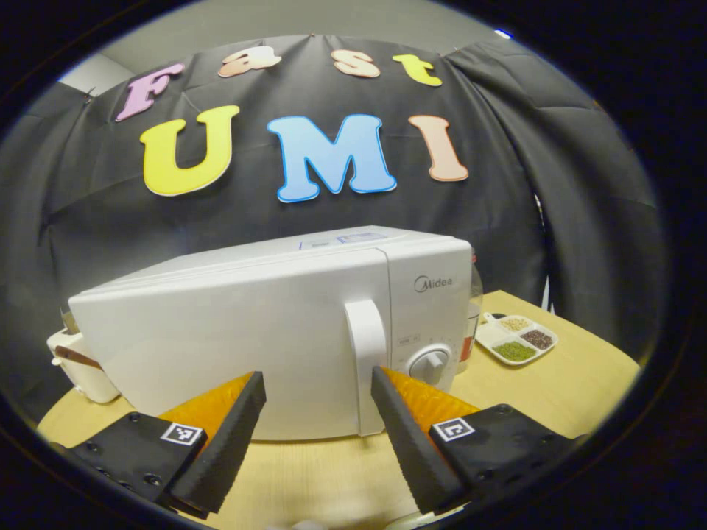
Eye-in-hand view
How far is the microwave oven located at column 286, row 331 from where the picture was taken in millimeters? Roughly 161 millimetres.
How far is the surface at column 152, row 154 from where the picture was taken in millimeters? Roughly 454 millimetres.
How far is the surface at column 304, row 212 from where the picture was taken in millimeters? Roughly 634 millimetres.
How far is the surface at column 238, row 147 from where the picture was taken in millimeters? Roughly 561 millimetres.
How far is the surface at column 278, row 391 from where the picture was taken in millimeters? Roughly 173 millimetres.
